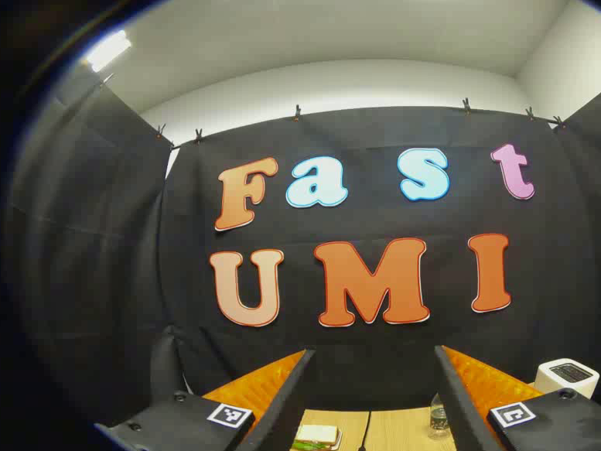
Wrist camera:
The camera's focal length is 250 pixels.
<question>distance camera the spot at pixel (290, 202)
Answer in a sentence.</question>
<answer>Relative to the camera, the spot at pixel (290, 202) sits at a depth of 88.9 centimetres.</answer>
<question>Which is closer: the spot at pixel (210, 360), the spot at pixel (455, 332)? Answer in a sentence.</question>
<answer>For the spot at pixel (210, 360) versus the spot at pixel (455, 332), closer to the camera is the spot at pixel (455, 332).</answer>
<question>Work out how much farther the spot at pixel (192, 97) lies from the camera than the spot at pixel (363, 384) does. Answer in a sentence.</question>
<answer>Relative to the camera, the spot at pixel (192, 97) is deeper than the spot at pixel (363, 384) by 165.6 centimetres.</answer>
<question>Does the spot at pixel (514, 292) or the spot at pixel (247, 114) sit farther from the camera? Answer in a sentence.</question>
<answer>Seen from the camera, of the spot at pixel (514, 292) and the spot at pixel (247, 114) the further one is the spot at pixel (247, 114).</answer>
